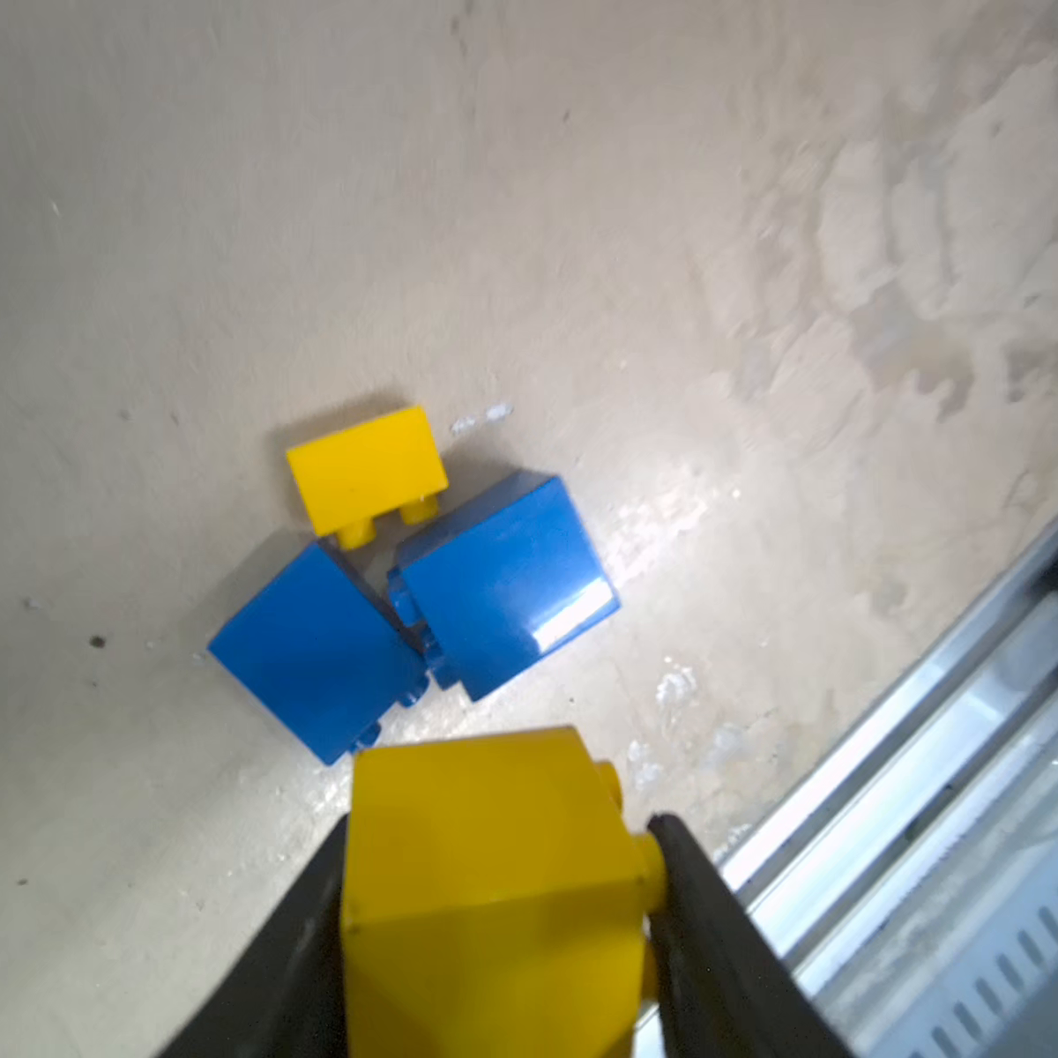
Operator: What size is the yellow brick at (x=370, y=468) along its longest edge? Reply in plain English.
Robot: It's 1.2 inches long.
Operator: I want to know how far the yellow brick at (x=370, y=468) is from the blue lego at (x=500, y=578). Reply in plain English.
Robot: I get 1.5 inches.
